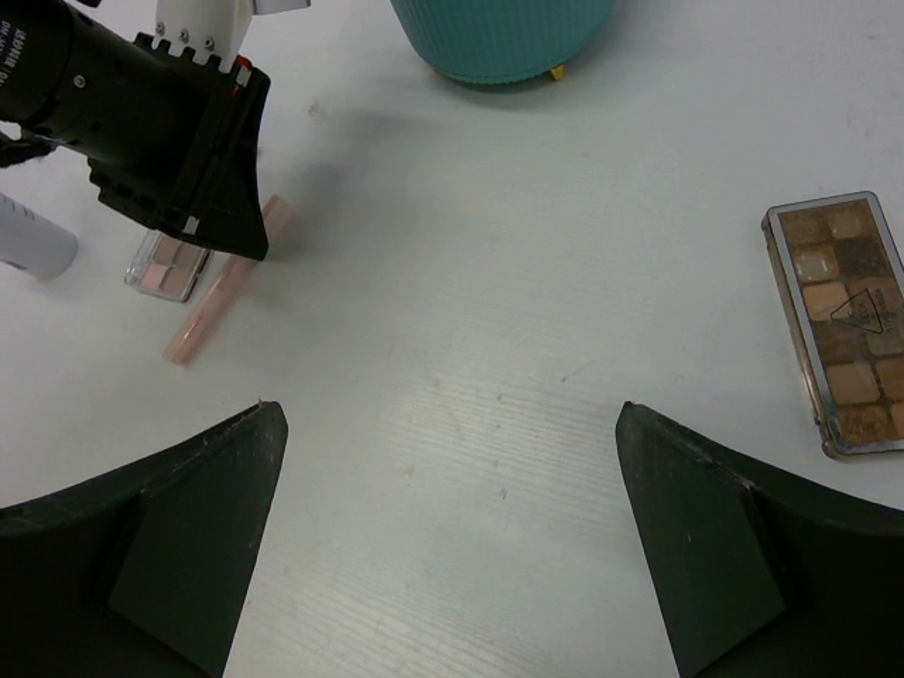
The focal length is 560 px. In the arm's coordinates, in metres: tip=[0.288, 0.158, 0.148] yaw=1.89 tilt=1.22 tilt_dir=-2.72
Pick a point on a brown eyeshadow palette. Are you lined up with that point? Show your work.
Brown eyeshadow palette: pixel (845, 322)
Going straight down, the gripper lands at: (525, 474)
Error right in the image: about 0.159 m
Error up in the image: about 0.066 m
Image right, in the arm's axes = (cos(yaw), sin(yaw)) = (cos(1.89), sin(1.89)) = (-0.314, 0.949)
Image up, in the arm's axes = (-sin(yaw), cos(yaw)) = (-0.949, -0.314)
Move = error right * image right + error up * image up = 0.159 * (-0.314, 0.949) + 0.066 * (-0.949, -0.314) = (-0.113, 0.130) m
New position = tip + move = (0.288, 0.158) + (-0.113, 0.130) = (0.175, 0.288) m
Distance to move = sqrt((-0.113)^2 + 0.130^2) = 0.172 m
Lined up (within 0.02 m)? 0.172 >= 0.02, so no
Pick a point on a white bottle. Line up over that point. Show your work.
White bottle: pixel (28, 240)
Going straight down, the gripper lands at: (525, 474)
Error right in the image: about -0.343 m
Error up in the image: about 0.167 m
Image right, in the arm's axes = (cos(yaw), sin(yaw)) = (cos(1.89), sin(1.89)) = (-0.314, 0.949)
Image up, in the arm's axes = (-sin(yaw), cos(yaw)) = (-0.949, -0.314)
Move = error right * image right + error up * image up = -0.343 * (-0.314, 0.949) + 0.167 * (-0.949, -0.314) = (-0.051, -0.378) m
New position = tip + move = (0.288, 0.158) + (-0.051, -0.378) = (0.237, -0.220) m
Distance to move = sqrt((-0.051)^2 + (-0.378)^2) = 0.381 m
Lined up already (within 0.02 m)? 0.381 >= 0.02, so no
